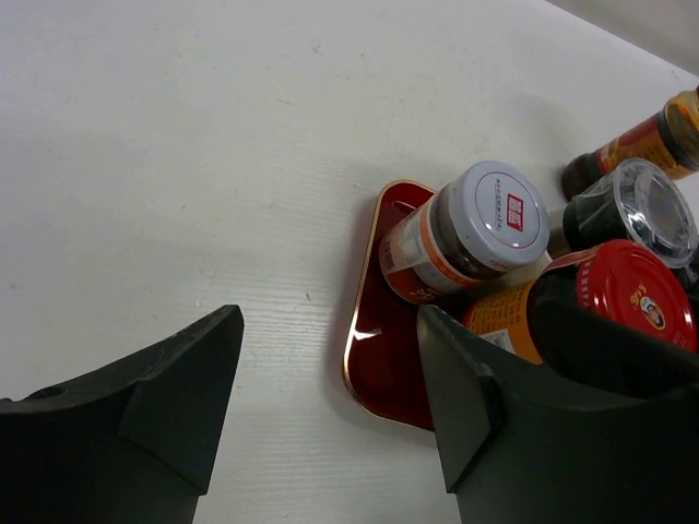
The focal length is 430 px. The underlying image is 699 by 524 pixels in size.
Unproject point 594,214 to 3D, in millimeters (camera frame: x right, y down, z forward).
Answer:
(134, -28, 224)

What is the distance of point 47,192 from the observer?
0.752 ft

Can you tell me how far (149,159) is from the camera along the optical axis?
258mm

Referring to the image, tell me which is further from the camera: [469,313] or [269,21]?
[269,21]

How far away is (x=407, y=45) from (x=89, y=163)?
294 millimetres

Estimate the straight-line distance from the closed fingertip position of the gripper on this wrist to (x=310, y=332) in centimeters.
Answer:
11.8

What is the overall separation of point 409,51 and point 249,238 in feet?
0.814

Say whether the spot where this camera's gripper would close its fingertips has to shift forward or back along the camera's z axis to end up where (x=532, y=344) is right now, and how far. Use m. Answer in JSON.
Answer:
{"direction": "forward", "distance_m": 0.041}

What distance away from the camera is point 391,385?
10.66 inches

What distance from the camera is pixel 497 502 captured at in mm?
76

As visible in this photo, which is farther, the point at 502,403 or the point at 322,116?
the point at 322,116

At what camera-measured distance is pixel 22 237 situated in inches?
8.56

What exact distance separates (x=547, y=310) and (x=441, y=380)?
0.092 meters

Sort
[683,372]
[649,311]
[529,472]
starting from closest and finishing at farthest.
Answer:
[529,472], [683,372], [649,311]

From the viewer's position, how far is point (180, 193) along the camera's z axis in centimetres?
25.9

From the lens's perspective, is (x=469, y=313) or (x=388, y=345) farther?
(x=388, y=345)

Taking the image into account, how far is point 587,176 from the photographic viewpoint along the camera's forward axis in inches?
15.32

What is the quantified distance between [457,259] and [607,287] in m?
0.074

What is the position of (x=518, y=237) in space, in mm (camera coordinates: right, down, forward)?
(93, -16, 223)

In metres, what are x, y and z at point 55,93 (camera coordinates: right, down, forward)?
(-0.169, -0.103, 0.248)

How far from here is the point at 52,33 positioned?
25.9cm

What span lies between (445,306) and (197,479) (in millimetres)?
208

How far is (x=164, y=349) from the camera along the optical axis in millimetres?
101

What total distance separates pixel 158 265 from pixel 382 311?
0.142 m

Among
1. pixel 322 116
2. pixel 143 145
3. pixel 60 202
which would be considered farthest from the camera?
pixel 322 116

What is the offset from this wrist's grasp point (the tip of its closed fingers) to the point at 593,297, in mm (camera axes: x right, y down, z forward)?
(109, -4, 25)

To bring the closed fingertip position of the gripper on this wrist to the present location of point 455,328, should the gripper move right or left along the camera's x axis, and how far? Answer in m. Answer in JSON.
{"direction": "right", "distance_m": 0.036}
